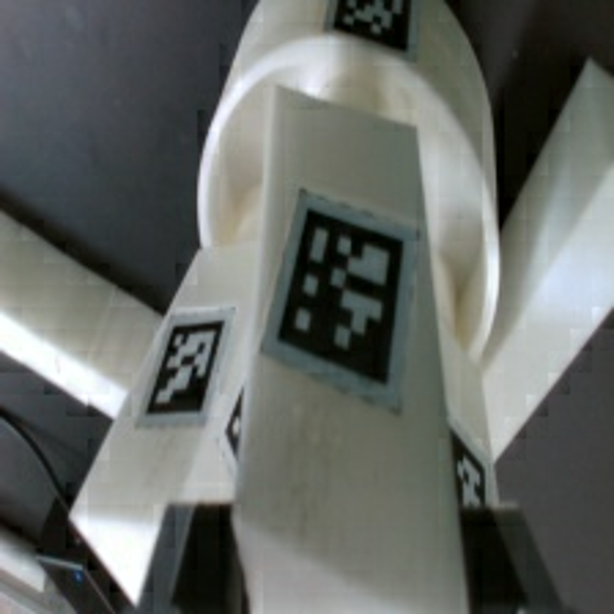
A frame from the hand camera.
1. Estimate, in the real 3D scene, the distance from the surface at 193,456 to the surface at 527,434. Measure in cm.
16.1 cm
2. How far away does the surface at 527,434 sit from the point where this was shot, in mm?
207 mm
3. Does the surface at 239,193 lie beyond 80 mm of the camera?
yes
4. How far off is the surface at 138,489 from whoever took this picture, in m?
0.120 m
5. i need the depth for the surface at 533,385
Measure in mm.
148 mm
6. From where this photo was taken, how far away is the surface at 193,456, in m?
0.119 m
